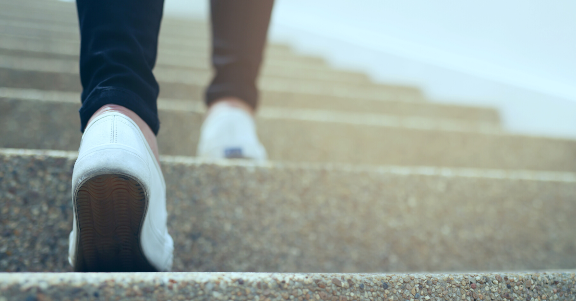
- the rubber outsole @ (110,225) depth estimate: 16.8 inches
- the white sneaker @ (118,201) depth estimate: 16.2 inches
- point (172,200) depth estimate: 24.3 inches
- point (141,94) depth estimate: 18.8 inches
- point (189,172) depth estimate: 24.8 inches
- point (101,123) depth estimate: 17.0 inches
